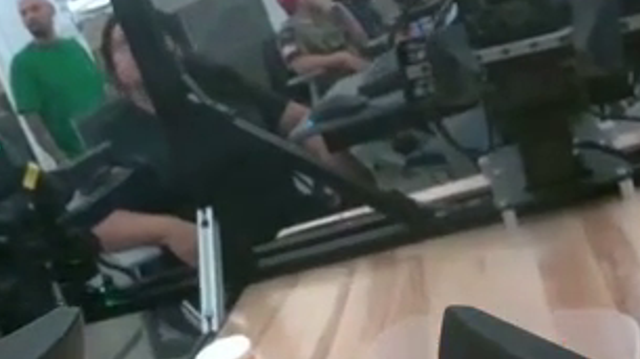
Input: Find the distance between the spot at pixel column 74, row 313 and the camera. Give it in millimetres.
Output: It's roughly 98 millimetres from the lens.
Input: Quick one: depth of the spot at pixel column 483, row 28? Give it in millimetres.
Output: Maybe 557 millimetres.
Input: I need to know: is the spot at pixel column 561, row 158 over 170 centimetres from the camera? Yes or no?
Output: no
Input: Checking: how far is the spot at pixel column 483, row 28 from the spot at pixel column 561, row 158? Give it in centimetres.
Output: They're about 22.7 centimetres apart.
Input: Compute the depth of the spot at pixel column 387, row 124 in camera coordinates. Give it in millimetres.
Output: 1285 millimetres from the camera.
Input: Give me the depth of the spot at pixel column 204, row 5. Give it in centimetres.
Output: Somewhere near 415.6 centimetres.
